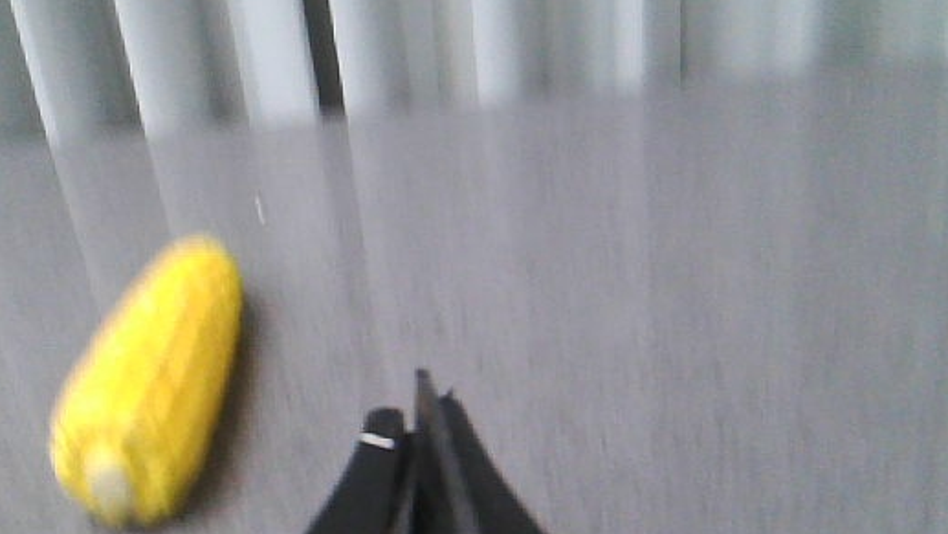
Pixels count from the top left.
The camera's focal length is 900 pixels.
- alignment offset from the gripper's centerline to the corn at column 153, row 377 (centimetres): left by 9 and down by 9
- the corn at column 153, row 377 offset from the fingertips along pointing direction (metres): 0.18
